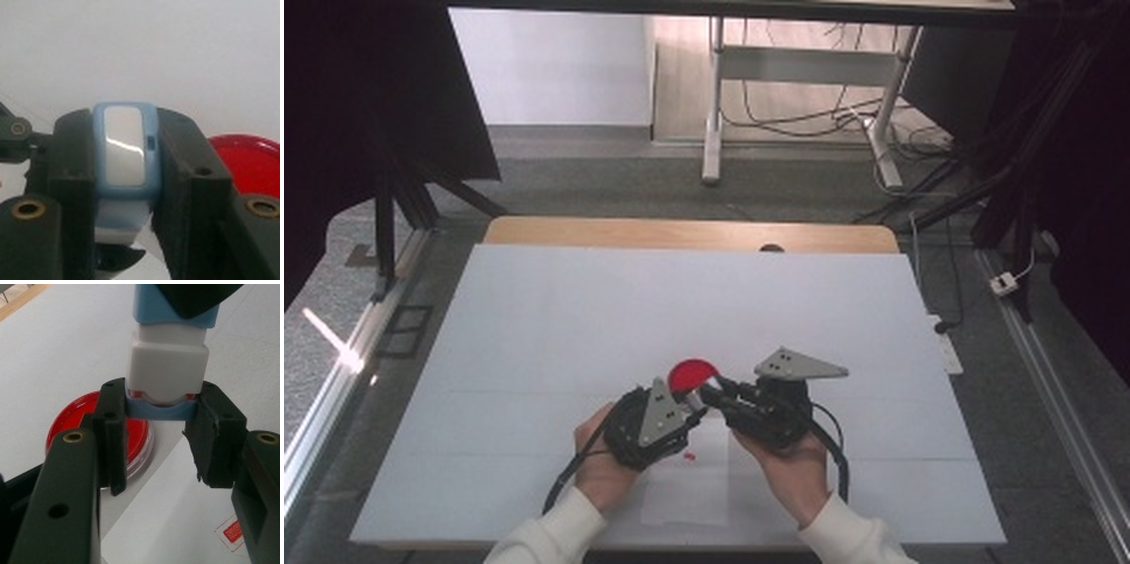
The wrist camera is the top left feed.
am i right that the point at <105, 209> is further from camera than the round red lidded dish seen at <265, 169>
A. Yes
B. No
B
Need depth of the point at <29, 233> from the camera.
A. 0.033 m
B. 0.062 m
B
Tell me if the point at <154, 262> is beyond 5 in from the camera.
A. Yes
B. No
A
